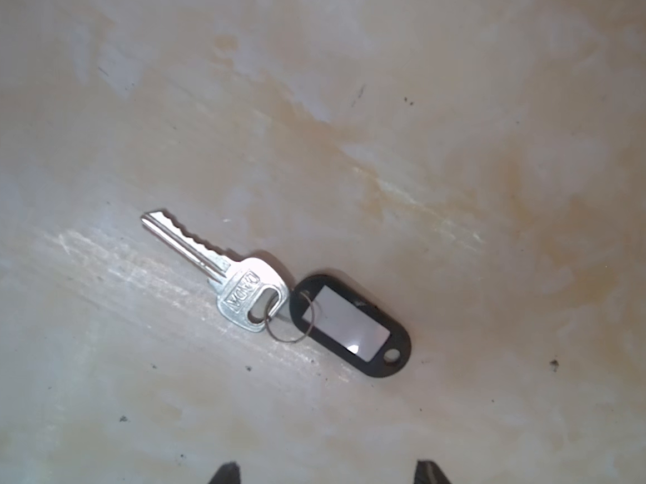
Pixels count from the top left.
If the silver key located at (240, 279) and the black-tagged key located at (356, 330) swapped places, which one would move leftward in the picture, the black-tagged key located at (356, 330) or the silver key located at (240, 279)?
the black-tagged key
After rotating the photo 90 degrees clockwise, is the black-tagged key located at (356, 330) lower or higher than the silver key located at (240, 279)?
lower
